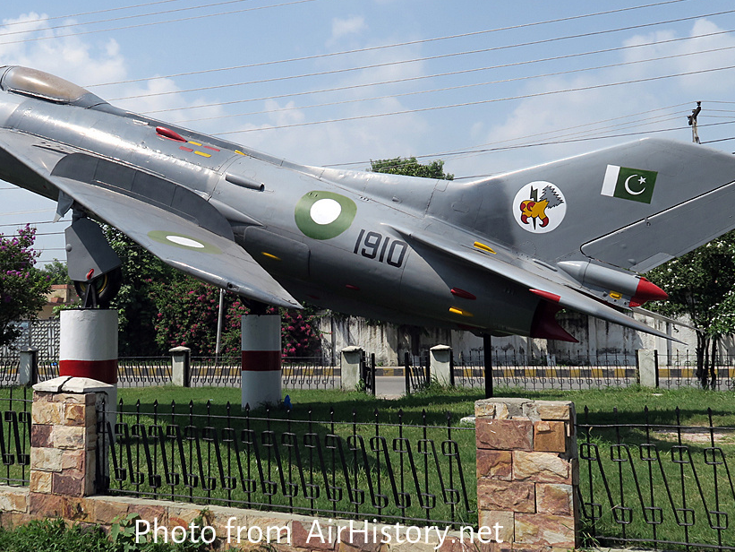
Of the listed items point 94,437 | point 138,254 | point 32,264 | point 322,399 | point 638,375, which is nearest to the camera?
point 94,437

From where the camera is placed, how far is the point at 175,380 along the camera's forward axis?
24449mm

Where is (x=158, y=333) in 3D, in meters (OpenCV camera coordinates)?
(-12.05, 3.32, 40.00)

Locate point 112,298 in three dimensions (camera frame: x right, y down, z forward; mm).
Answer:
(-4475, 402, 12132)

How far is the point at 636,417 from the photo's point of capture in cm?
1416

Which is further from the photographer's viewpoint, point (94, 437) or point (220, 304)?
point (220, 304)

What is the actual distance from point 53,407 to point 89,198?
4.40m

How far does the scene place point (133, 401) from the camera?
1839cm

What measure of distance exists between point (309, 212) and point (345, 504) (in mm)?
5806

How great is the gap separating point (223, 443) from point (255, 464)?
1.85 metres

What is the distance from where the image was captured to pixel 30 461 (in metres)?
8.26

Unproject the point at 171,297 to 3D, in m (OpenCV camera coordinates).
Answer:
(-11.25, 1.26, 39.89)

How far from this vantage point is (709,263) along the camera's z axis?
2427 cm

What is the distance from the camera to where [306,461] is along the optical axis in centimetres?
998

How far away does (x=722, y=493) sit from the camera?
8.42 metres

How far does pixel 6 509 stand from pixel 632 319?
349 inches

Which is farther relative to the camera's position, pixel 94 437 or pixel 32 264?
pixel 32 264

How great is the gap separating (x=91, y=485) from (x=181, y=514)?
1345mm

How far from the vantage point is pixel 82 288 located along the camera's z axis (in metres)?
12.0

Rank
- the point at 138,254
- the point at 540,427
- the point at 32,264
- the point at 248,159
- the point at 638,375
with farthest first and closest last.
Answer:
the point at 138,254
the point at 32,264
the point at 638,375
the point at 248,159
the point at 540,427

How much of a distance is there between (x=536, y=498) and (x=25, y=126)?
1212 cm

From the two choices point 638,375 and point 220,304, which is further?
point 220,304

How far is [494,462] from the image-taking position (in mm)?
6526
